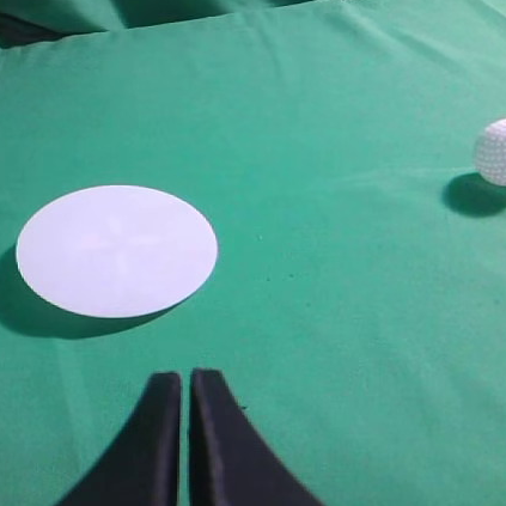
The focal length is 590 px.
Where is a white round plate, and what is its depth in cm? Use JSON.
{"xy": [109, 251], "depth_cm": 31.9}
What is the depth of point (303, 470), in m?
0.225
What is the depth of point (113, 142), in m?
0.418
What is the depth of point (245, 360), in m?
0.265
